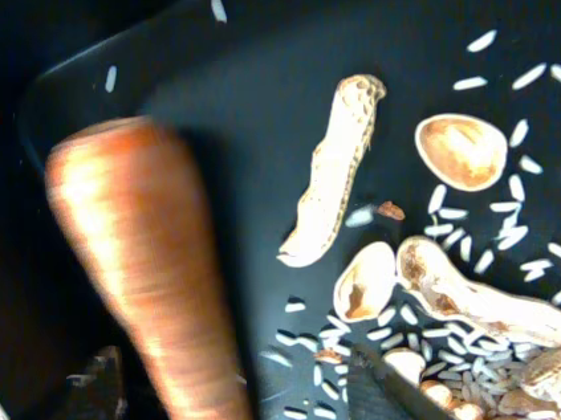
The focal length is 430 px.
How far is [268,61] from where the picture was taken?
4.23 inches

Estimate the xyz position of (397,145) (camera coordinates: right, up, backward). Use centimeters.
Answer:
(2.9, 1.6, -11.1)

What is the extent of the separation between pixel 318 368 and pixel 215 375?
1.25 inches

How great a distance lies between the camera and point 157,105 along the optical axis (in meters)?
0.113

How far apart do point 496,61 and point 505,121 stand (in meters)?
0.014

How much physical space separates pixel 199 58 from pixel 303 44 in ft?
0.086

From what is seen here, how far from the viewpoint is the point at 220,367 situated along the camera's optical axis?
0.404 ft

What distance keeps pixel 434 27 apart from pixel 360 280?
6.6 centimetres

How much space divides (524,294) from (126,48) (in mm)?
124

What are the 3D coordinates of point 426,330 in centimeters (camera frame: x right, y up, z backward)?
(4.1, -3.4, -12.5)

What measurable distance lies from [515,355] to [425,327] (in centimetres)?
2.5

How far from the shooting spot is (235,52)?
4.24 inches

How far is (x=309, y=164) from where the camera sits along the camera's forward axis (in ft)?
0.373

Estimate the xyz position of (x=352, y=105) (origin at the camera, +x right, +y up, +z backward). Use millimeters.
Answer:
(17, 26, -109)

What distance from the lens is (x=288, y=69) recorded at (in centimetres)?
10.7

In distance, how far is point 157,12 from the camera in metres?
0.106

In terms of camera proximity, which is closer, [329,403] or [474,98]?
[474,98]

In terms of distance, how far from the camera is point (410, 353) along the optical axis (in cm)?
12.8

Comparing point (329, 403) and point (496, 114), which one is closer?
point (496, 114)

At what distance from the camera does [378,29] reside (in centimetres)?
10.3
